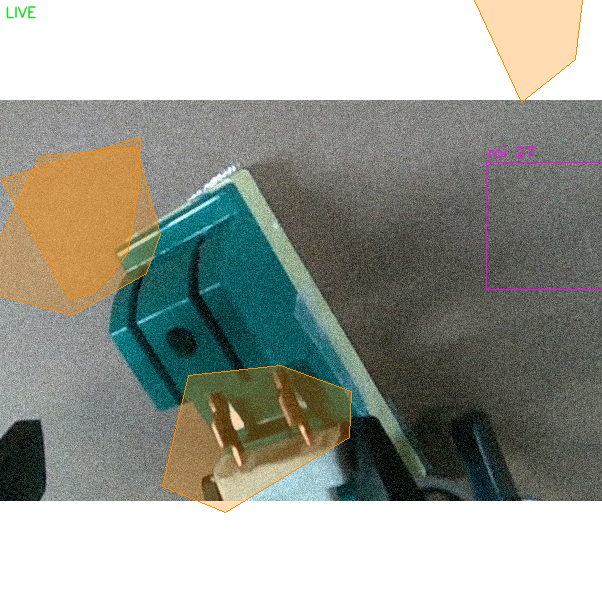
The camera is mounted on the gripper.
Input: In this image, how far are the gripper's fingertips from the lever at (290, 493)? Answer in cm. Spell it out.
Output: Four centimetres.
